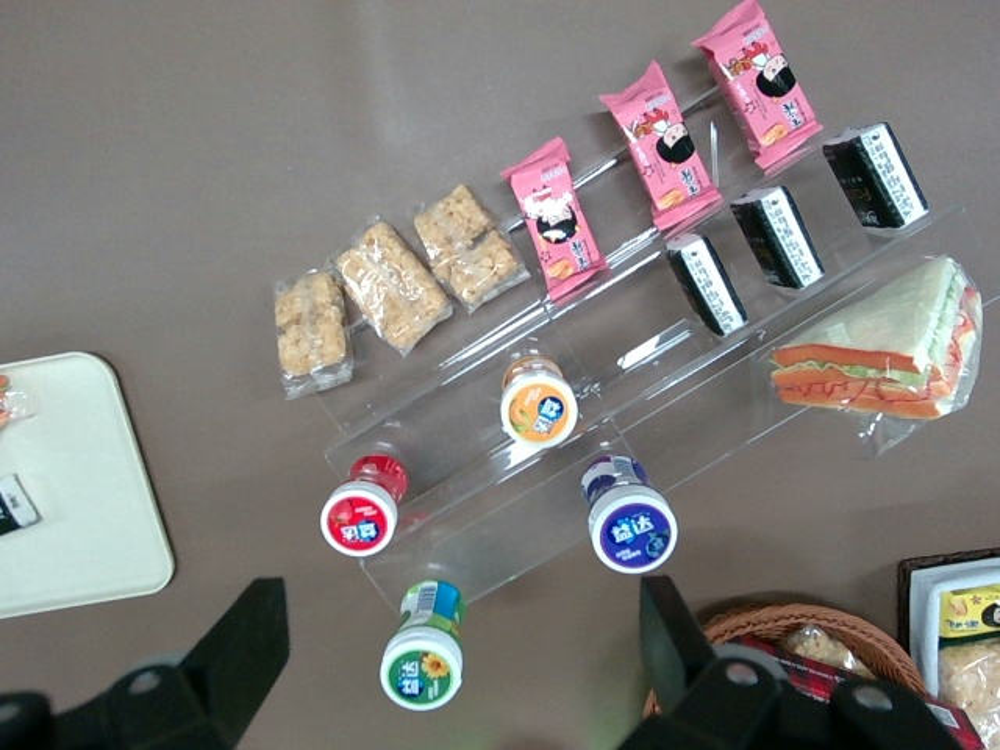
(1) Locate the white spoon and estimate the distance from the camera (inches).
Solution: I can't find the white spoon in this picture.
(2) How much reach is still needed along the approach axis to get level with the sandwich (inches)? Answer in a sentence.
Solution: Ignoring sideways offset, the sandwich is ahead of the fingertips along the approach axis by 8.3 in.
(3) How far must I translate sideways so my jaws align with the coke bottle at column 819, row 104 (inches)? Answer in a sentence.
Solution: I can't tell, because I don't see any coke bottle.
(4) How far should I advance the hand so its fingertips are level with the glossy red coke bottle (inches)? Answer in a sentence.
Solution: I can't spot any glossy red coke bottle.
(5) Horizontal alignment with the green gum at column 424, row 664 requires moving which way, left or right? Answer in a sentence.
Solution: For alignment with the green gum at column 424, row 664, the direction of travel is left.
